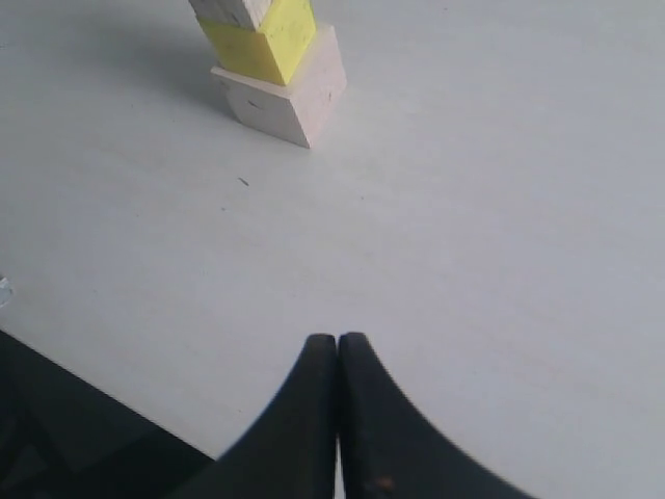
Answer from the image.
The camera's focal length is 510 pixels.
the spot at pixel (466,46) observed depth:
492 mm
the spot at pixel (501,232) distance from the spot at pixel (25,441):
451 mm
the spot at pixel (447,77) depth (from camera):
483 mm
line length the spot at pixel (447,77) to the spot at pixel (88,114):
376 mm
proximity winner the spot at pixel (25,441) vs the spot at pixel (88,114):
The spot at pixel (25,441)
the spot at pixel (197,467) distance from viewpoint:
403 mm
